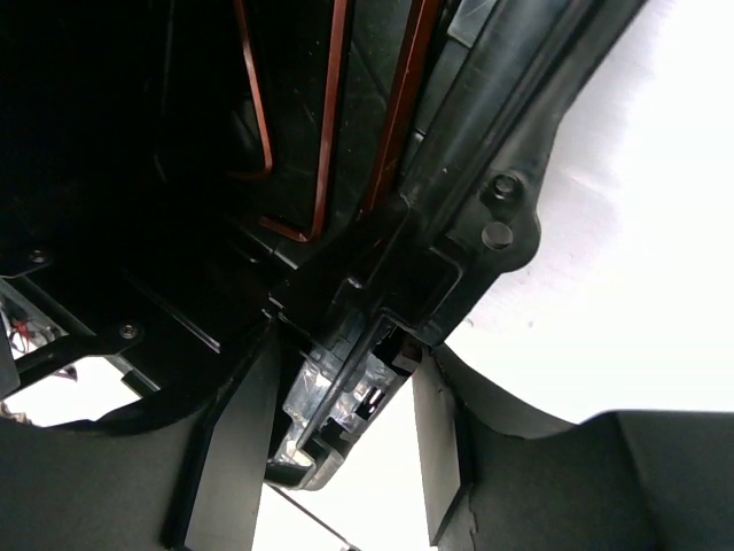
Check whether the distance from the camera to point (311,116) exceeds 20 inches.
No

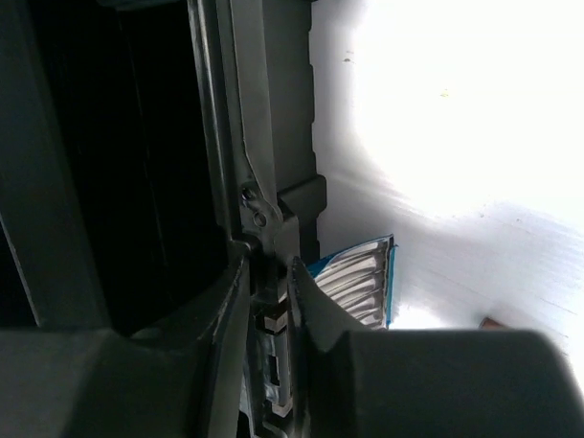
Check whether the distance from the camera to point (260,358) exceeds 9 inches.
No

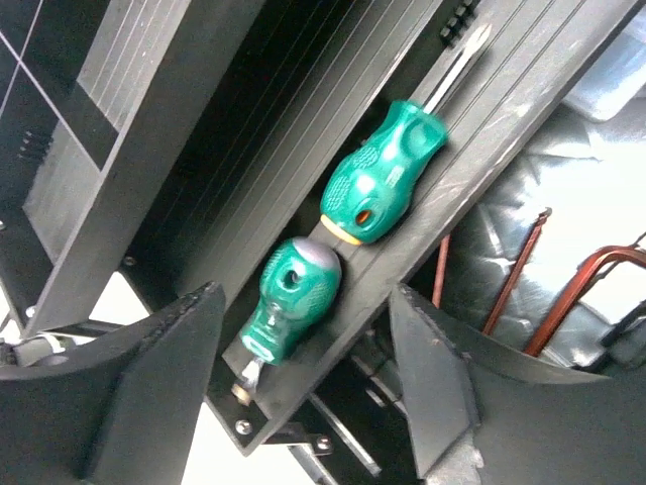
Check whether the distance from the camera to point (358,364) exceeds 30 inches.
No

